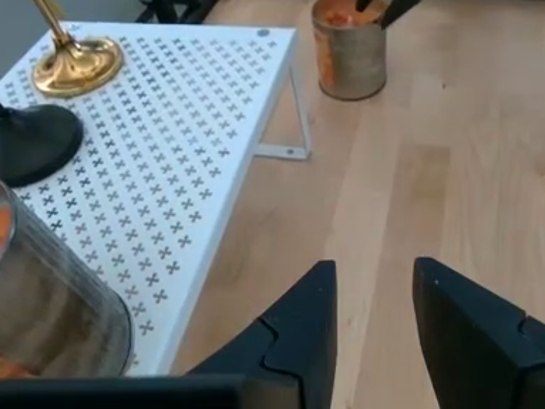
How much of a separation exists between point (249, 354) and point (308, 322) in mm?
12

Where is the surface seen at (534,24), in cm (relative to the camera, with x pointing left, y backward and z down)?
(-32.5, -53.1, -22.4)

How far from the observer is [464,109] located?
464 mm

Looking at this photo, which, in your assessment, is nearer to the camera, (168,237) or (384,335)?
(168,237)

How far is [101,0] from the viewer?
8.263 ft

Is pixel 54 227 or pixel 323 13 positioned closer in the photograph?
pixel 54 227

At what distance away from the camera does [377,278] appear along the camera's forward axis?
36.7cm

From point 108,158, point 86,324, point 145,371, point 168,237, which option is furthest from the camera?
point 108,158

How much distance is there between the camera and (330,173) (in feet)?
1.453

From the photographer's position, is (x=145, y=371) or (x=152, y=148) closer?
(x=145, y=371)

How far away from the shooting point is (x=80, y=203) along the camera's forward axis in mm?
281

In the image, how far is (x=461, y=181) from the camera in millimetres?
408

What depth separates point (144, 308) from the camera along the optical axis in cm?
23.1

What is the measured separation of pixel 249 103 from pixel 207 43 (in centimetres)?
8.6

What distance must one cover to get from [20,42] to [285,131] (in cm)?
237.6

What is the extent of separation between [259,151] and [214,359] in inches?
16.36

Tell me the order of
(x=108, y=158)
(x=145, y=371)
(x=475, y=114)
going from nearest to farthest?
(x=145, y=371), (x=108, y=158), (x=475, y=114)

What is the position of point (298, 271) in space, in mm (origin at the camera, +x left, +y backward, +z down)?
(-22, -385, 55)

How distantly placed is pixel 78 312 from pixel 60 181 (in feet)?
0.451

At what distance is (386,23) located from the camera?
42.7 cm

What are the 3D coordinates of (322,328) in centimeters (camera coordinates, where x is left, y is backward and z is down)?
(-0.8, -7.3, 2.0)

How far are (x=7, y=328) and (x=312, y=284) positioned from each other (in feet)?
0.369

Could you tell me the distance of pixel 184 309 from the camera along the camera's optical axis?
22.9 cm
